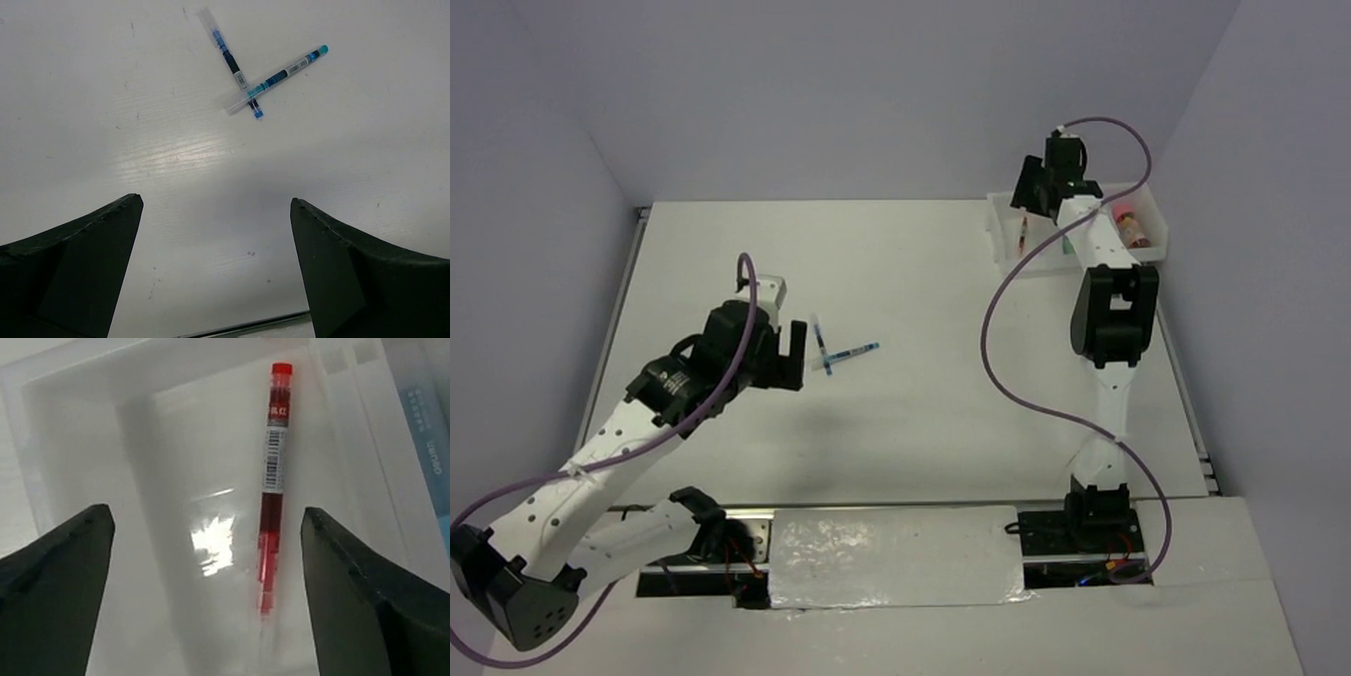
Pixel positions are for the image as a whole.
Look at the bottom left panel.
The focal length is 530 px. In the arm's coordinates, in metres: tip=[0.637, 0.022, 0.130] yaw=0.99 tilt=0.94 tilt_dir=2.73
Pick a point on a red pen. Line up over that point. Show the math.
Red pen: pixel (273, 484)
Going straight down, the gripper lands at: (260, 502)
Offset right in the picture ≈ 0.005 m
Offset up in the picture ≈ 0.008 m
Picture right, in the arm's axes = (cos(yaw), sin(yaw)) = (cos(0.99), sin(0.99)) = (0.549, 0.836)
Picture up, in the arm's axes = (-sin(yaw), cos(yaw)) = (-0.836, 0.549)
Move = offset right × picture right + offset up × picture up = 0.005 × (0.549, 0.836) + 0.008 × (-0.836, 0.549) = (-0.004, 0.009) m
Target = tip + move = (0.637, 0.022) + (-0.004, 0.009) = (0.633, 0.031) m
Length of the move = √((-0.004)² + 0.009²) = 0.010 m
Lined up before the move (within 0.02 m)? 0.010 < 0.02, so yes
